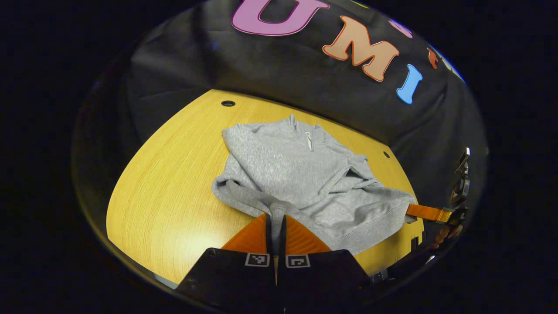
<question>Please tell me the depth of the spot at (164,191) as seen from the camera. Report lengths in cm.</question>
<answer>Estimated at 19.4 cm.</answer>
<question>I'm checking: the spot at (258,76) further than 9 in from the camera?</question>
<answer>Yes.</answer>
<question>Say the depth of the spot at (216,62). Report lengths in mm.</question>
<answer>I'd say 355 mm.</answer>
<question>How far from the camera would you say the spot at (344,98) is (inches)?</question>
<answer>I'd estimate 19.4 in.</answer>
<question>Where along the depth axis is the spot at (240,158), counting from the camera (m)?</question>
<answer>Its depth is about 0.268 m.</answer>
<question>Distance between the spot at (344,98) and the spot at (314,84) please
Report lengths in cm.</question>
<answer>They're about 14.2 cm apart.</answer>
